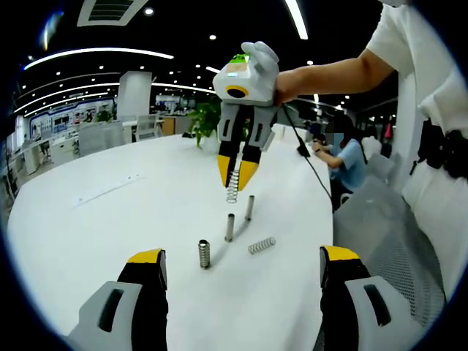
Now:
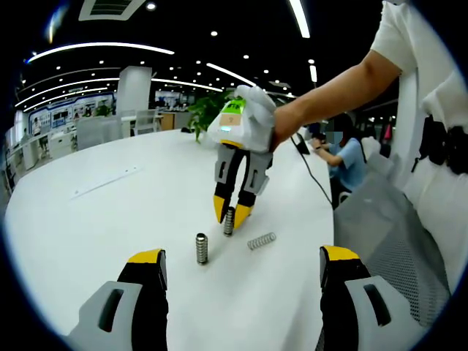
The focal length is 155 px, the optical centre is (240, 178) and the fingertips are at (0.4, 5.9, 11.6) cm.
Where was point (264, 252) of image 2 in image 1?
[264, 256]
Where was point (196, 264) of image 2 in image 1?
[199, 268]
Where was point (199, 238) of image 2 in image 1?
[202, 244]
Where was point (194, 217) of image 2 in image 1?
[197, 223]
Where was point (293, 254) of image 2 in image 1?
[293, 258]
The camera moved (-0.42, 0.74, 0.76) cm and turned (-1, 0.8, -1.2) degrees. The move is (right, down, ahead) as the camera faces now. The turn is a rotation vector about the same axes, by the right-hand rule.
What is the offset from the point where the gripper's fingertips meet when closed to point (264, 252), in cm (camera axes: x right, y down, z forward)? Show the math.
In image 1: (264, 256)
Lens distortion: small
Without the rotation = (264, 256) rotated by (1, -0.8, 1.2) degrees = (260, 253)
Disparity in x = 260 - 264 = -4 px, too small to triangulate
Depth ≈ 23.9 cm
Right of the camera ≈ 4.1 cm
Down from the camera ≈ 12.6 cm
Offset = (right, down, depth) - fingertips = (4.1, 12.6, 23.9) - (0.4, 5.9, 11.6) = (3.7, 6.7, 12.3) cm
Is that point where the fingertips would close? no
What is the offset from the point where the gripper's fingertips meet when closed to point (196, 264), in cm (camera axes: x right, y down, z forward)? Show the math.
In image 1: (199, 268)
Lens distortion: too large to triangulate
Depth ≈ 19.9 cm
Right of the camera ≈ -6.6 cm
Down from the camera ≈ 12.8 cm
Offset = (right, down, depth) - fingertips = (-6.6, 12.8, 19.9) - (0.4, 5.9, 11.6) = (-7.0, 6.9, 8.3) cm
Is that point where the fingertips would close? no
